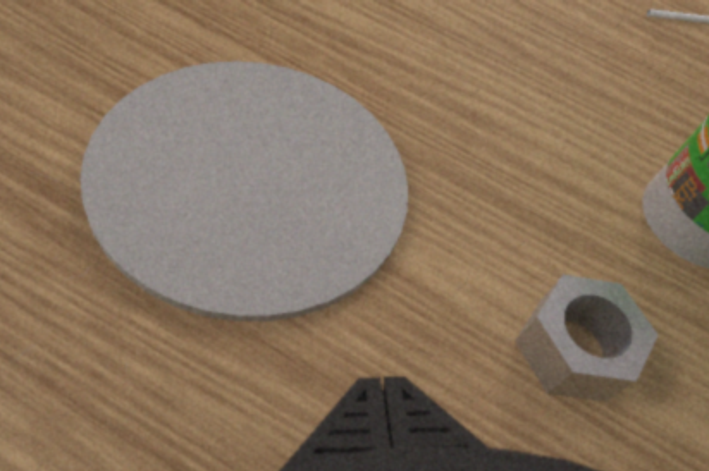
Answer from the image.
Which way is the coaster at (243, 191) from the gripper, left or right?
Left
Distance the end effector must still advance to come level with the coaster?
3.4 inches
Is the gripper currently to the right of the nut, so that it must move left? Return a boolean.
False
Measure the sideways offset of the surface at (444, 171) from the jaws.
Right 1.2 inches
Give the straight-line distance between the surface at (463, 55) and the tool tip.
6.9 inches
